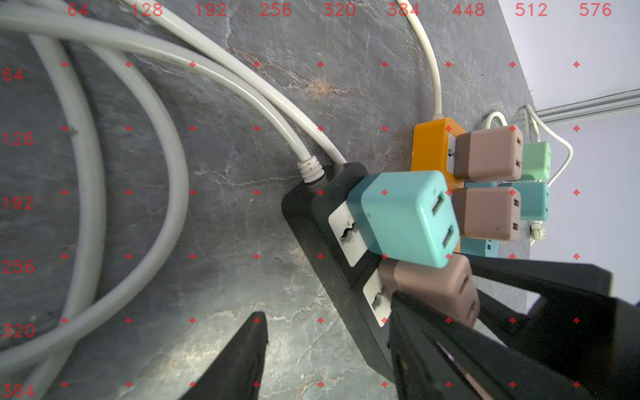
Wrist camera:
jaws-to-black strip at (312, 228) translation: left 5 millimeters; up 19 millimeters; forward 39 millimeters
